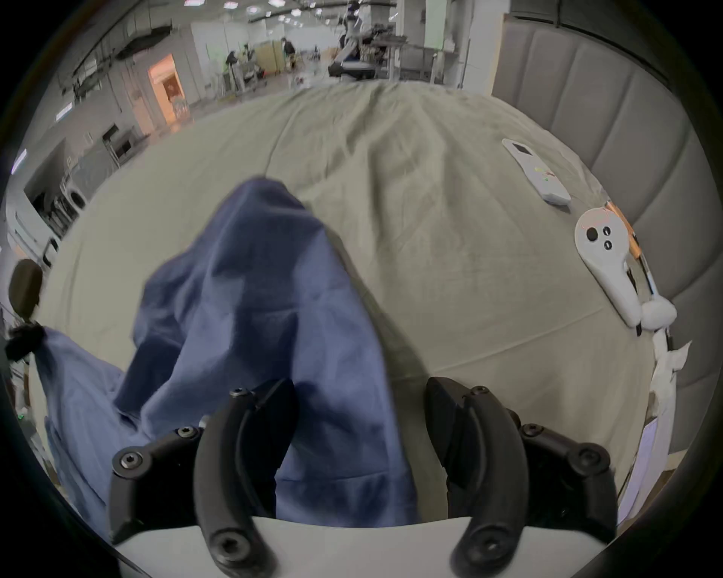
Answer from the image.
estimated 3D distance, the surface at (376, 303) to the surface at (433, 335) (metres): 0.03
the surface at (433, 335) distance from viewpoint (metres): 0.10
shallower of the surface at (439, 183) and the surface at (416, 346): surface at (416, 346)
the surface at (546, 277)–the surface at (416, 346) distance (metres): 0.11
distance between the surface at (420, 292) and the surface at (534, 268) (metres): 0.09
the surface at (420, 292) camera distance (metres): 0.11
